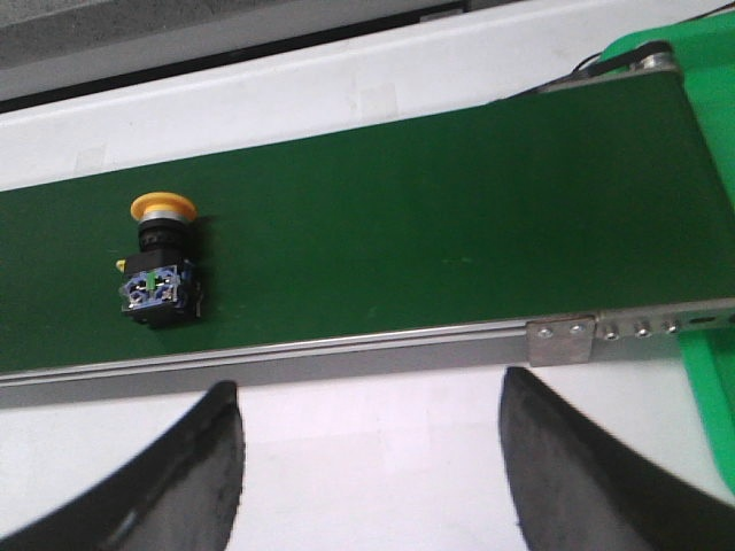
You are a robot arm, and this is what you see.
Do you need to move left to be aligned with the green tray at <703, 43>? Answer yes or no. no
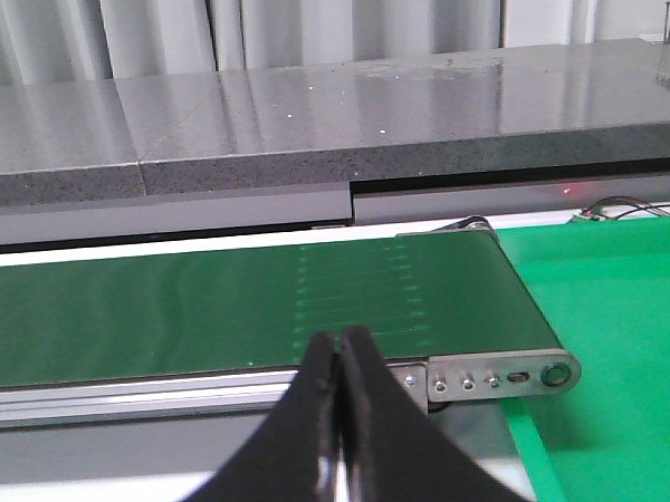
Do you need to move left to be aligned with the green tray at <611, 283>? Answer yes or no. no
